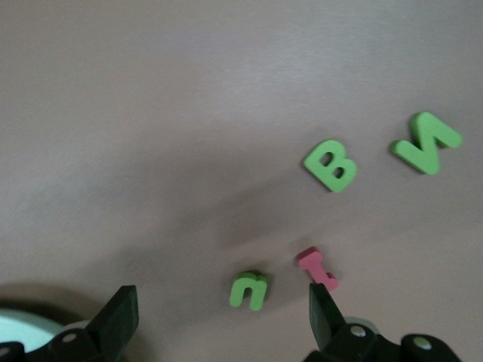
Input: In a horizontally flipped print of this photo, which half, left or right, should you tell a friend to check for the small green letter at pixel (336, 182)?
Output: left
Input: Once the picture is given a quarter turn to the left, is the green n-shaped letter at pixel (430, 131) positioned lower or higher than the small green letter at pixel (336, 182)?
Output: higher
